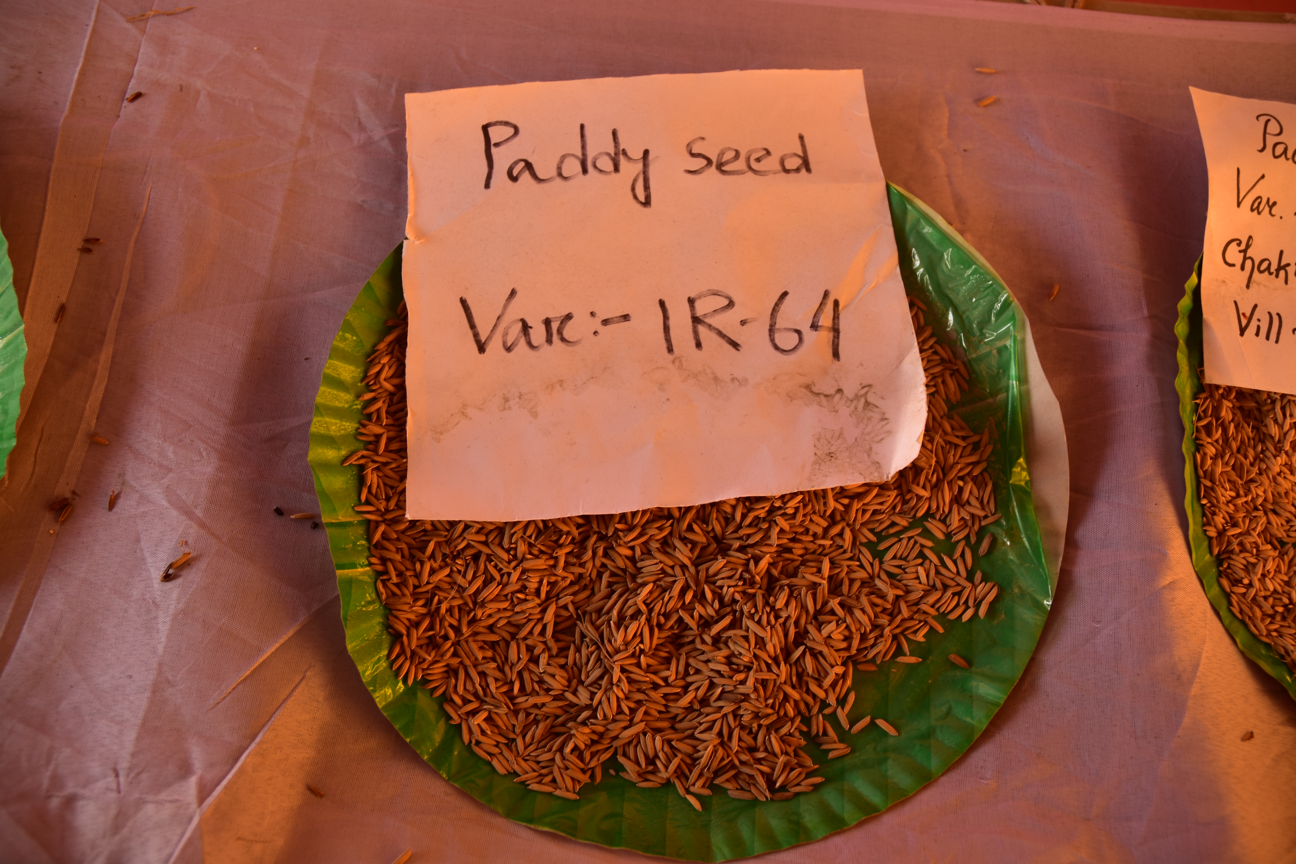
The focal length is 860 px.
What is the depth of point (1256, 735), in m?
0.28
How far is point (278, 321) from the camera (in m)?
0.30
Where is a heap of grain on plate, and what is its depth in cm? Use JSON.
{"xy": [679, 606], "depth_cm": 26.7}
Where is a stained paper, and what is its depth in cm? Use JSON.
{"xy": [652, 296], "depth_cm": 28.8}
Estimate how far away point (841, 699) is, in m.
0.27
